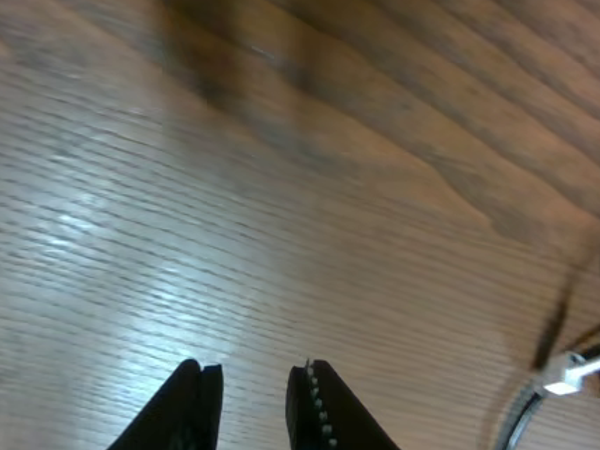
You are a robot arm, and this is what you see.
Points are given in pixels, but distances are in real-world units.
1. How far is the point at (354, 25) to the point at (593, 85)?
I'd say 8.2 cm.
2. Tell me how far into the scene the point at (354, 25) sits, measured from the camera.
Its depth is about 12.9 cm.
3. What's the depth to the point at (445, 155)?
Roughly 15.2 cm.
4. Of the point at (473, 167) and the point at (361, 2), which has the smaller depth?
The point at (361, 2) is closest.
